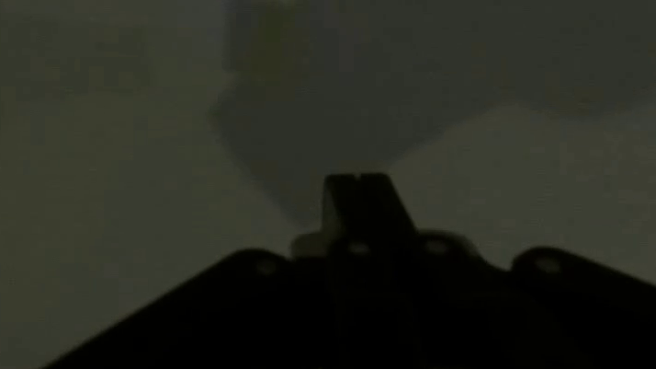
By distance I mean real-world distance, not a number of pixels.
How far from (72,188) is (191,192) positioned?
5.5 cm

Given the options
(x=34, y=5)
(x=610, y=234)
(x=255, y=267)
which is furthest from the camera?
(x=610, y=234)

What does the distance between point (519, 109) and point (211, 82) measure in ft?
0.453

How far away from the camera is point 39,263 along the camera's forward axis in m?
0.300

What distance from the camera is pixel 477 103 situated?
1.019 feet

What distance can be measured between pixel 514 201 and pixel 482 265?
20.0cm

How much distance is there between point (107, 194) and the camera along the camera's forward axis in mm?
300

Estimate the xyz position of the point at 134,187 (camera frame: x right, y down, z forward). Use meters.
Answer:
(-0.089, 0.001, 0.302)

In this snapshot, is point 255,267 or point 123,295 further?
point 123,295

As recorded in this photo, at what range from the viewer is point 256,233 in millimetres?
310

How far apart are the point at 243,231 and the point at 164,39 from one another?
9.4 cm

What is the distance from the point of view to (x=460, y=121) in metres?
0.312

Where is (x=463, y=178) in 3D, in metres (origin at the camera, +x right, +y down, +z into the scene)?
(0.060, -0.003, 0.318)

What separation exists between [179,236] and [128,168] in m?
0.039

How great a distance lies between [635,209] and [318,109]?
0.152 metres

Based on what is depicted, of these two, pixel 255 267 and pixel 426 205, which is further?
pixel 426 205

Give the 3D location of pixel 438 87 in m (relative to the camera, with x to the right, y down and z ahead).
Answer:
(0.048, -0.043, 0.305)

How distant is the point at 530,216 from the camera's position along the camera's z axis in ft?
1.061

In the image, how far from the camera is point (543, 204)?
0.324 m

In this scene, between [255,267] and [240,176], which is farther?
[240,176]

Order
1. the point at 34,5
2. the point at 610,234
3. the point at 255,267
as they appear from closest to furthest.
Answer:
the point at 255,267 < the point at 34,5 < the point at 610,234

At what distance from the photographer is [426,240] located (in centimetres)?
13.5

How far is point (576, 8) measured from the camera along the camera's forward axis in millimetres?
300
